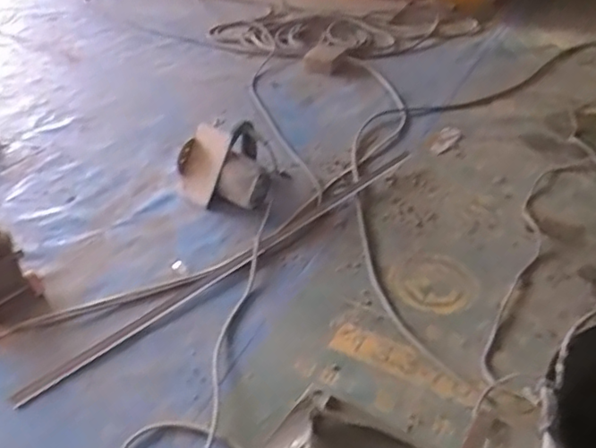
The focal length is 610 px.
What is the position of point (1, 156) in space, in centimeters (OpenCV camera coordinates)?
(-71.5, -16.3, 146.9)

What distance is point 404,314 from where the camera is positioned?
107.1 centimetres

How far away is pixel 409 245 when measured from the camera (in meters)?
1.217

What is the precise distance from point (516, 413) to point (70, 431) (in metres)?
0.665

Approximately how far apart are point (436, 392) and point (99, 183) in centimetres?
89.7

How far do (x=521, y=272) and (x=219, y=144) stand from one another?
661 millimetres

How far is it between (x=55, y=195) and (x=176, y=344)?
20.42 inches

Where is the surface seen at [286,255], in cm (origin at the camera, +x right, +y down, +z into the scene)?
(-2.2, 6.2, 118.4)

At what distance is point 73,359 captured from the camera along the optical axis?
1.001m

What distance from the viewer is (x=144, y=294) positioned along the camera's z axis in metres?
1.109

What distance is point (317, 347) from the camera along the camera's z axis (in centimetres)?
103.4

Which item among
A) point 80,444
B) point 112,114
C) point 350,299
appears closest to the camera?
point 80,444

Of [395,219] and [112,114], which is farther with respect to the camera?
[112,114]

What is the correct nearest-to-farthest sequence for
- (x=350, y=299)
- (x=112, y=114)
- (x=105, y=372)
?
(x=105, y=372) → (x=350, y=299) → (x=112, y=114)

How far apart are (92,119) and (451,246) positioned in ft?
3.307

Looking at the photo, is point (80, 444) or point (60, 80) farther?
point (60, 80)

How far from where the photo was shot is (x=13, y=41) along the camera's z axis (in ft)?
6.362

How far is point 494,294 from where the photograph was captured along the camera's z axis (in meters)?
1.100

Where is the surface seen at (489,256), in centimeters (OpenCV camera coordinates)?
(37.9, 6.4, 120.2)

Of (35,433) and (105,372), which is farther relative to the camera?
(105,372)

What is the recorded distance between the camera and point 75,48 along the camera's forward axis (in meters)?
1.967

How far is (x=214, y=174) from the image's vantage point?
4.229 ft

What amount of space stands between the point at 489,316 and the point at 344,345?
0.923ft
